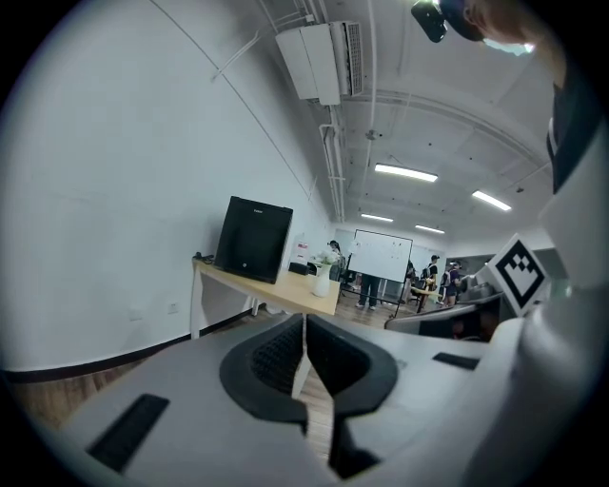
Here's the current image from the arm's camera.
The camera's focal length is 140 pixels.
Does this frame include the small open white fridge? no
At which pixel can you see a fridge, and how far away, in feet? x=252, y=239, 2.4 feet
I'd like the distance from the camera to pixel x=177, y=191. 1.9 feet
